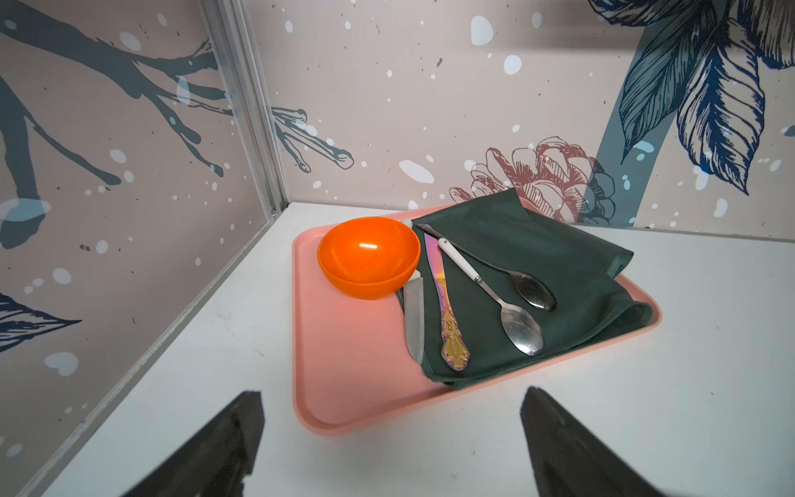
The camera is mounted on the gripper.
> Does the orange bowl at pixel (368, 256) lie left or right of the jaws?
Left.
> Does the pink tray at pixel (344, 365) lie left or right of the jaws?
Left.
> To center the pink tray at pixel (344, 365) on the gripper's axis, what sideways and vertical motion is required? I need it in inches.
Left 1.8 inches, then down 4.9 inches.
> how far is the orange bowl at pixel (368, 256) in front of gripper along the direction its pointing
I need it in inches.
About 8.9 inches.
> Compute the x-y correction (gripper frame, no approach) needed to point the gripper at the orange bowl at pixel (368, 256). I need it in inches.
Left 1.1 inches, then down 2.9 inches.
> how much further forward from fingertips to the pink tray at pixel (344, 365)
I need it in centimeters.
About 12.2 centimeters.
